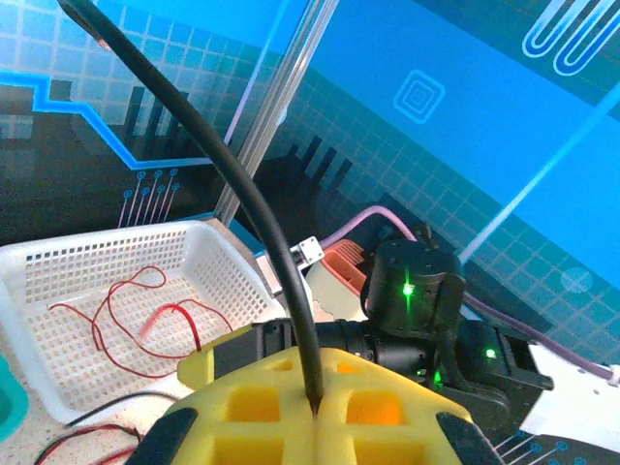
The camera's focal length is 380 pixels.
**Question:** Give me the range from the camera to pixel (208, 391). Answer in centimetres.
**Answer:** Approximately 6.9 centimetres.

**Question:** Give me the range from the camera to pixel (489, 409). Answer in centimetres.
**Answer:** Approximately 26.9 centimetres.

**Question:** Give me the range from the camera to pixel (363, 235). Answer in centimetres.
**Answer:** Approximately 79.6 centimetres.

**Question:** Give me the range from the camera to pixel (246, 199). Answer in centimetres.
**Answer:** Approximately 6.5 centimetres.

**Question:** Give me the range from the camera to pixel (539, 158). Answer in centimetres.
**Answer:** Approximately 60.0 centimetres.

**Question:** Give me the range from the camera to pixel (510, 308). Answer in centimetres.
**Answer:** Approximately 67.6 centimetres.

